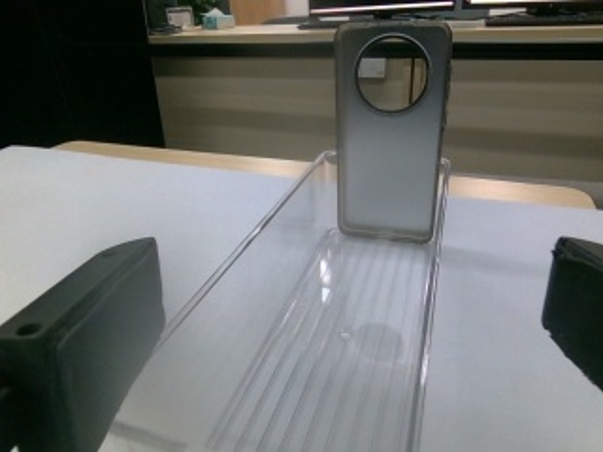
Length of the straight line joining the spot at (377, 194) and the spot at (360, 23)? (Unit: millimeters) 127 millimetres.
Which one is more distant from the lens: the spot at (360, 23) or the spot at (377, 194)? The spot at (377, 194).
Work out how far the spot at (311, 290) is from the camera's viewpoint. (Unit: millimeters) 290 millimetres.
